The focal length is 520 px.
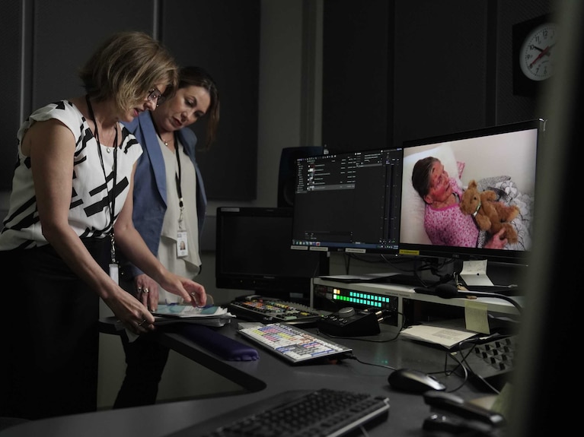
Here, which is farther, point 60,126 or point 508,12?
point 508,12

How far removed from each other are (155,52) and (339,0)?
75.7 inches

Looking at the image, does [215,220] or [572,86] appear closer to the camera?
[572,86]

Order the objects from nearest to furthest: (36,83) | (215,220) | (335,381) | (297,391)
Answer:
(297,391) → (335,381) → (36,83) → (215,220)

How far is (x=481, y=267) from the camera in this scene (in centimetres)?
155

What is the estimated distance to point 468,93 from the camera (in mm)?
2304

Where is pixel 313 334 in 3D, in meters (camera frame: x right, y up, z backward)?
(0.05, -0.29, -1.32)

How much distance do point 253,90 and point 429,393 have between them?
2837 mm

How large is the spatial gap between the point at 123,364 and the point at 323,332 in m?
1.83

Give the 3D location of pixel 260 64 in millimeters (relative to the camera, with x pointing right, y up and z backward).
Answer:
(-207, 1018, -3469)

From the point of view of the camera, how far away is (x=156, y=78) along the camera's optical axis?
1515mm

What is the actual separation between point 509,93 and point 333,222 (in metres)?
0.93

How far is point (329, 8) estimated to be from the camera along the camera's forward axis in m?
3.22

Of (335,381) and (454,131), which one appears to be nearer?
(335,381)

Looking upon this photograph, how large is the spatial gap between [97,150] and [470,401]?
116 centimetres

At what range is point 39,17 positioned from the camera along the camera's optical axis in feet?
8.73

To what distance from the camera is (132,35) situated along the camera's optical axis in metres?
1.51

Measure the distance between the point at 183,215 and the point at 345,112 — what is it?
4.22 ft

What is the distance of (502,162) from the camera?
4.50 feet

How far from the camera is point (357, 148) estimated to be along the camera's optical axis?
9.62 feet

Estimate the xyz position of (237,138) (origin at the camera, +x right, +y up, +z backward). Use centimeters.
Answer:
(-34, 51, -334)

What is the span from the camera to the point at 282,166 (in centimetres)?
254

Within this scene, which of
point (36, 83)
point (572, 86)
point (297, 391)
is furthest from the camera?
point (36, 83)
